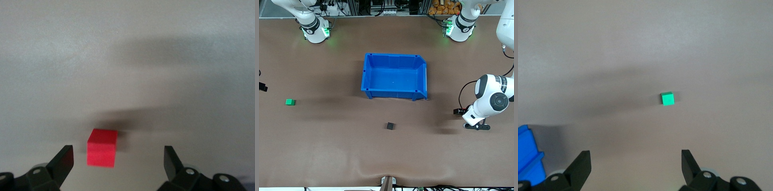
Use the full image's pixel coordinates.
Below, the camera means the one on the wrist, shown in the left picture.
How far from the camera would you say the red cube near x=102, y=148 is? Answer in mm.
178 millimetres.

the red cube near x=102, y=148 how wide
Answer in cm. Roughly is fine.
Around 3 centimetres across.

